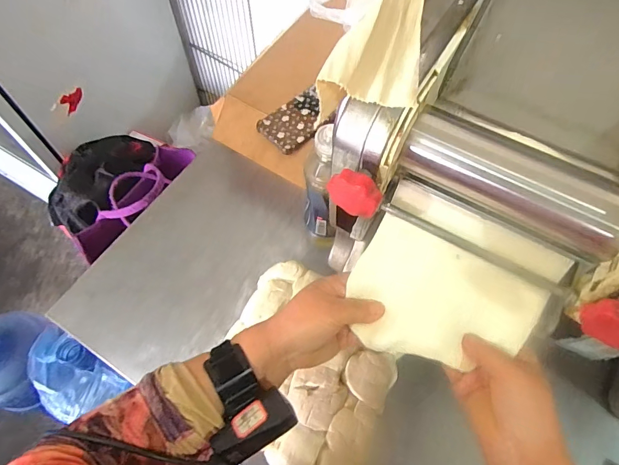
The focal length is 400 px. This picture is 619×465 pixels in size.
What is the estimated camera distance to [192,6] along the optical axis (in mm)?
1124

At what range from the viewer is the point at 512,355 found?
350mm

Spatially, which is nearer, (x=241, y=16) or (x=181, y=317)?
(x=181, y=317)

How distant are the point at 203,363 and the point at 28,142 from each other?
94.7 cm

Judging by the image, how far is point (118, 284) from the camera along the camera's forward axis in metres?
0.619

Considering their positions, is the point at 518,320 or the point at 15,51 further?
the point at 15,51

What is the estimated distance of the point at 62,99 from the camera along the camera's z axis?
39.08 inches

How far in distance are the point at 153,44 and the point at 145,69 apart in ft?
0.242

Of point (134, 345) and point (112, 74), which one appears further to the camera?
point (112, 74)

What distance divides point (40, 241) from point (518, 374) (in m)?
1.659

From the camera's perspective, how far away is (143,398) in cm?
33.9

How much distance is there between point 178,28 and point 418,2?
1.091m

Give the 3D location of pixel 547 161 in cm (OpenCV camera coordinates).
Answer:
(20.7, -6.1, 34.7)

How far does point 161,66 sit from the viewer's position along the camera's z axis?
3.989 feet

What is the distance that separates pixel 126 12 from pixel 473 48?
3.290 feet

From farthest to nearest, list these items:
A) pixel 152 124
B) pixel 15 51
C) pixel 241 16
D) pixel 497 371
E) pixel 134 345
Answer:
pixel 152 124 > pixel 241 16 > pixel 15 51 > pixel 134 345 > pixel 497 371

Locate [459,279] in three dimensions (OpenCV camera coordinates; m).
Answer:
(0.141, 0.045, 0.377)

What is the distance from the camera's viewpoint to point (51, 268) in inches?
56.47

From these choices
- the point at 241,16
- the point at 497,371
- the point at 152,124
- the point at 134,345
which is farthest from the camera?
the point at 152,124

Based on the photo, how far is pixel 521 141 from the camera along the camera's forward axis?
355 millimetres

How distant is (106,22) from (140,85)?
0.202 meters

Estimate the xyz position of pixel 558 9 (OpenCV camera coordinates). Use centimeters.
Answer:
(22.6, -20.2, 36.3)

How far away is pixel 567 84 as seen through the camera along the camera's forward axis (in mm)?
359
